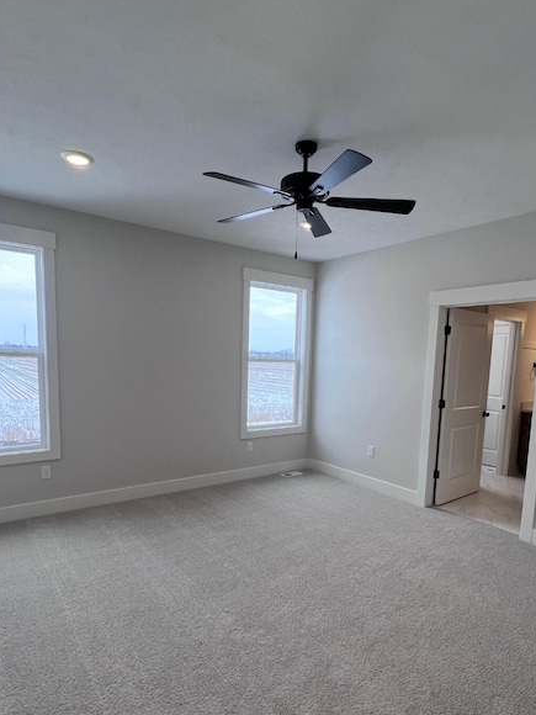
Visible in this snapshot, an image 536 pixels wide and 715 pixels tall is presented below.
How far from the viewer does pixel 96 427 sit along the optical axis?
13.5ft

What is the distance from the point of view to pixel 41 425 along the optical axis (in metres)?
3.87

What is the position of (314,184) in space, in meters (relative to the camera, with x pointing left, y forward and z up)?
(-0.25, 2.47, 0.90)

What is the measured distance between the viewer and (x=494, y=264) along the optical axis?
153 inches

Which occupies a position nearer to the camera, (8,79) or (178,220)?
(8,79)

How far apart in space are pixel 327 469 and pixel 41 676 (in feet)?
13.1

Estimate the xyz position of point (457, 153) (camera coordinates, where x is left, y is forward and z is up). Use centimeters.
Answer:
(-111, 272, 116)

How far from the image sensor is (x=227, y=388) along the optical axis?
196 inches

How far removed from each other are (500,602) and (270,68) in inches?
123

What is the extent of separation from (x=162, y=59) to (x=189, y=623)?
2.72m

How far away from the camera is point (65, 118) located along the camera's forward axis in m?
2.50

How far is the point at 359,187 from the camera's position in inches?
127

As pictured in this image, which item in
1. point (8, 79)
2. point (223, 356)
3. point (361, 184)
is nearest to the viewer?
point (8, 79)

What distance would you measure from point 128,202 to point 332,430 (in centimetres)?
333

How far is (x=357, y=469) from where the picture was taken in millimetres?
5019

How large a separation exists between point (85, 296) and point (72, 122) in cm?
180

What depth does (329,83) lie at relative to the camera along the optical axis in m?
2.12

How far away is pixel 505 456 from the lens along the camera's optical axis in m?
5.59

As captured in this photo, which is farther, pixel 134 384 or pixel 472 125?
pixel 134 384

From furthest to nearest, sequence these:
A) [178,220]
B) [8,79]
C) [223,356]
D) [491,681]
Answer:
[223,356] > [178,220] > [8,79] > [491,681]

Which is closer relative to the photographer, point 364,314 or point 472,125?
point 472,125

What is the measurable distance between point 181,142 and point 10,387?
2.49 metres

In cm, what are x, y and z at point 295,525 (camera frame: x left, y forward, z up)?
(-24, 367, -150)
